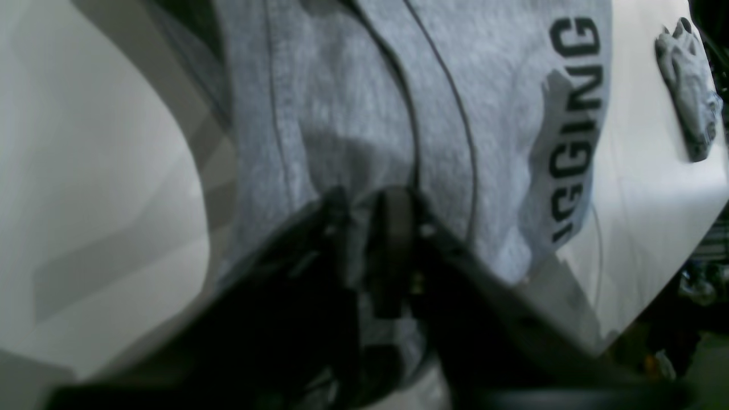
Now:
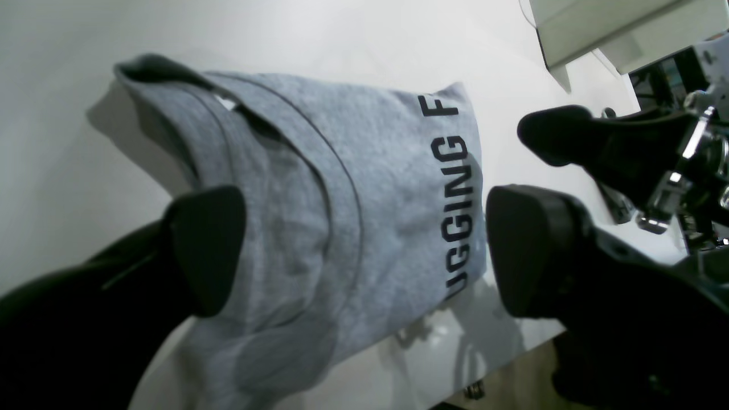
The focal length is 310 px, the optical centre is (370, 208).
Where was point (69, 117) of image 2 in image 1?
out of view
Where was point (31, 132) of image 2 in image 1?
out of view
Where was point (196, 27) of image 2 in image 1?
out of view
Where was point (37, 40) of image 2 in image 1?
out of view
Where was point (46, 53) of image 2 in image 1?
out of view
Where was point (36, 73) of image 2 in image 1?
out of view
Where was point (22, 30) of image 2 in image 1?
out of view
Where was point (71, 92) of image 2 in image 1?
out of view
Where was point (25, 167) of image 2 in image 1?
out of view
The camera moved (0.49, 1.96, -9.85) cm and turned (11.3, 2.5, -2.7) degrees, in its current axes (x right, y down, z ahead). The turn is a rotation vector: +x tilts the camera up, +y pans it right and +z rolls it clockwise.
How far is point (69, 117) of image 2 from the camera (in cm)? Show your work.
Match in image 1: out of view, so can't triangulate
Depth ~ 14.8 cm
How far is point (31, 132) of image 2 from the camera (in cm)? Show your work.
Match in image 1: out of view, so can't triangulate
Depth ~ 13.8 cm
